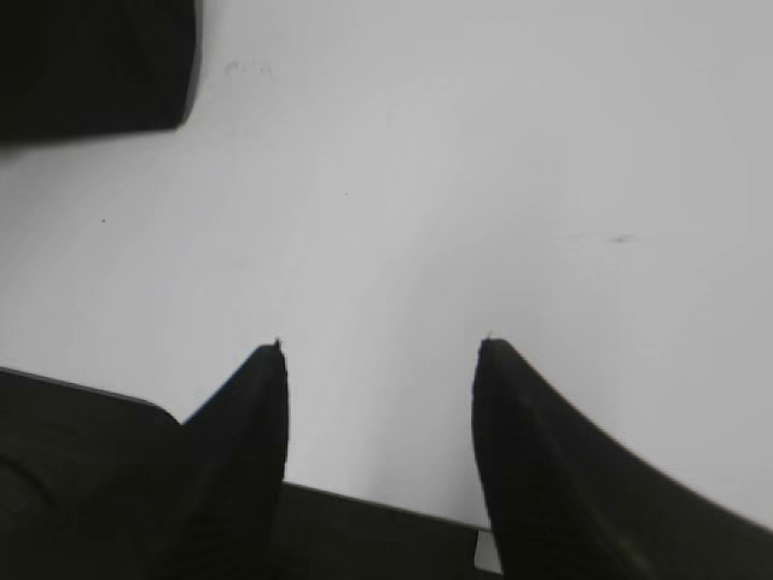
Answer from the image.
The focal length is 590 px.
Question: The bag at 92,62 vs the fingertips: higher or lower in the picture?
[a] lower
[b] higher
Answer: [b]

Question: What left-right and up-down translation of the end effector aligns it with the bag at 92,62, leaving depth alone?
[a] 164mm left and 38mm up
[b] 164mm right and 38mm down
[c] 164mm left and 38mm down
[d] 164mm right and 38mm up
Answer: [a]

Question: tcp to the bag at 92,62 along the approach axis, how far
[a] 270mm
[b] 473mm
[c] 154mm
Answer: [a]

